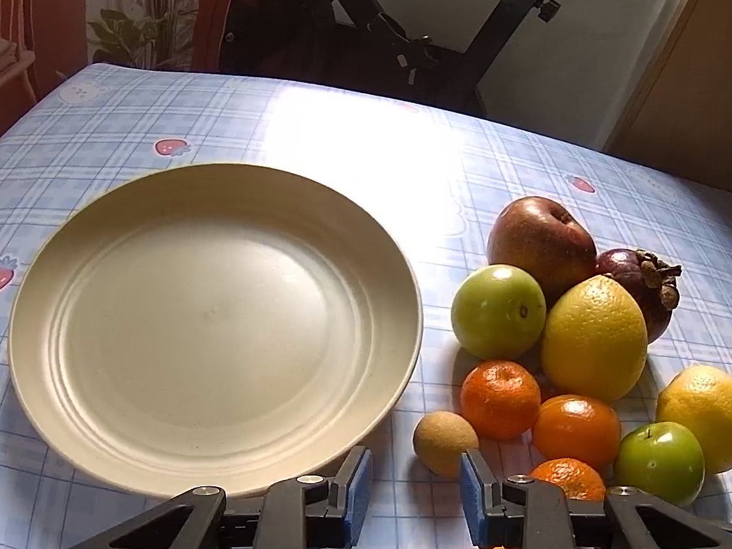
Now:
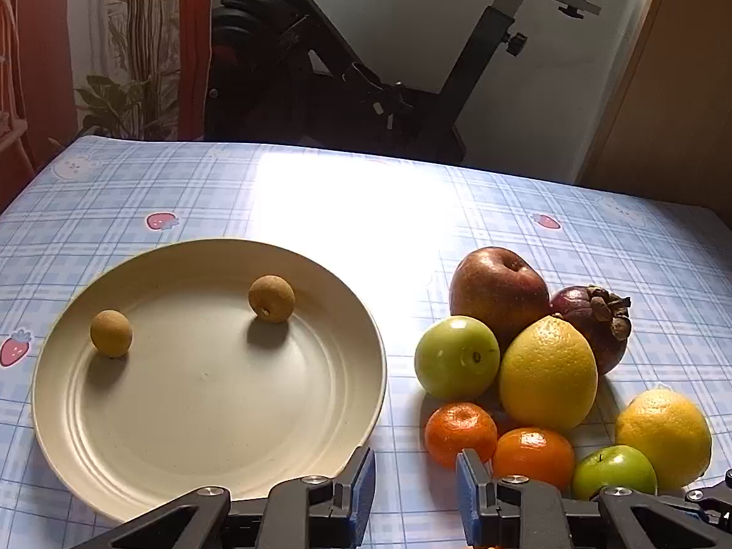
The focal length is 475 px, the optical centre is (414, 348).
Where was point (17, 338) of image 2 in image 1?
[1, 265]
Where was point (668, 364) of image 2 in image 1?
[703, 343]
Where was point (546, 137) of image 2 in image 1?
[568, 108]
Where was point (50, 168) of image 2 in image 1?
[55, 93]
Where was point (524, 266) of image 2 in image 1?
[572, 221]
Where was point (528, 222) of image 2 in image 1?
[563, 182]
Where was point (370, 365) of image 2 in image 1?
[402, 314]
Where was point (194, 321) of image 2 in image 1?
[201, 252]
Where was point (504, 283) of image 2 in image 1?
[555, 235]
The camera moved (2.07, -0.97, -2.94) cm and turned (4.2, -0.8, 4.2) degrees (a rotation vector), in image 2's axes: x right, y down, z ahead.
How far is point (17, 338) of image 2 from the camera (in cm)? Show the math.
In image 1: (1, 265)
Lens distortion: too large to triangulate
Depth by eye ≈ 22.9 cm
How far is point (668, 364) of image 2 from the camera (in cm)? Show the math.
In image 1: (703, 343)
Lens distortion: too large to triangulate
Depth by eye ≈ 33.6 cm
